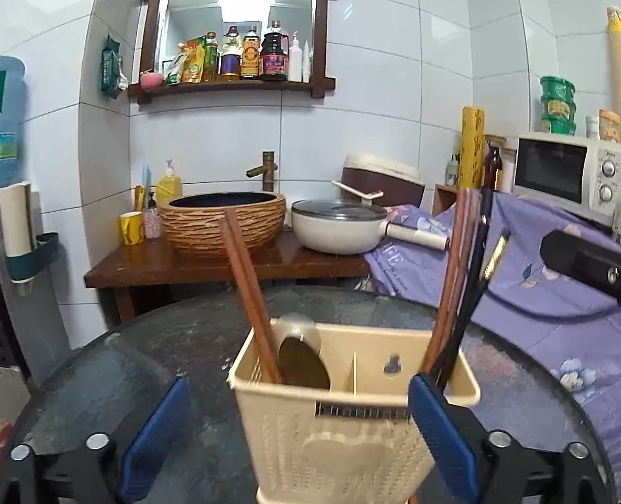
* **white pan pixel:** x=341, y=230
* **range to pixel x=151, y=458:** 2.7 inches
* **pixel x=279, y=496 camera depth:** 7.6 inches
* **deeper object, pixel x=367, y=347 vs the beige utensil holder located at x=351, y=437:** pixel x=367, y=347
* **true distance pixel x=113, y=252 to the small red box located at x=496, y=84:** not in frame
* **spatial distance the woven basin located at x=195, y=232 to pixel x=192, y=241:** 1.3 inches
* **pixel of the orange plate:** not in frame
